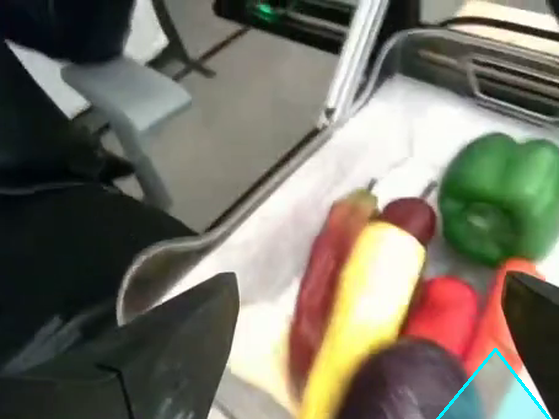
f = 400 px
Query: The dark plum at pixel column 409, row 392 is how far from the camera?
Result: 13.8 cm
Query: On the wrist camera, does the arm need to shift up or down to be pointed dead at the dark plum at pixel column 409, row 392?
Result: down
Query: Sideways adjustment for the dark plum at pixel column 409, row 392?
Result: 1.6 cm to the right
